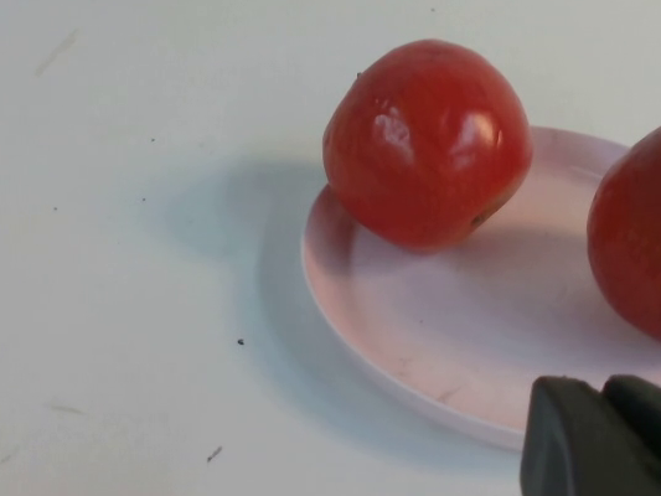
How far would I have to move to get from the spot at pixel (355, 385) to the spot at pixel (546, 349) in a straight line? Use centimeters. 7.4cm.
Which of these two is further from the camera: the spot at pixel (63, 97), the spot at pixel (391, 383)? The spot at pixel (63, 97).
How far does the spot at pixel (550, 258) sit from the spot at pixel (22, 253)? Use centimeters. 22.8cm.
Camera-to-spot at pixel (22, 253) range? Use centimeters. 32.6cm.
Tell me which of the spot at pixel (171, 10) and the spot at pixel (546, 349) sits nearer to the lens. The spot at pixel (546, 349).
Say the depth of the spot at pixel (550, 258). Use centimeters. 32.5cm.
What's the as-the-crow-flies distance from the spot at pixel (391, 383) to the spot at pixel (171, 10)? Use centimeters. 36.3cm.
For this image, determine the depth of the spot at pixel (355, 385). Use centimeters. 27.4cm.
